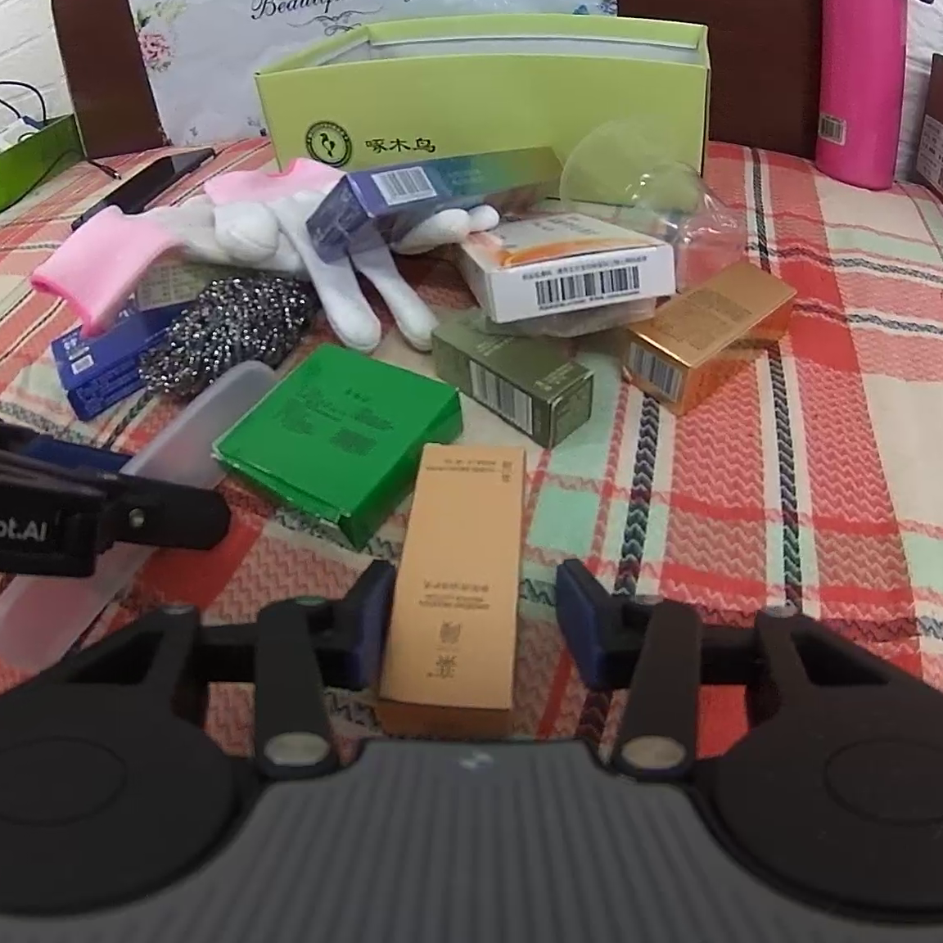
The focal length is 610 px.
the tan carton at (461,593) range from camera:
128 millimetres
the olive carton at (514,380) width, estimated:
29 millimetres
the gold carton at (710,331) to the tan carton at (461,593) straight line:
139 millimetres
the olive carton at (514,380) distance from the open lime-green box at (489,101):
194 millimetres
the gold carton at (710,331) camera distance:
209 millimetres
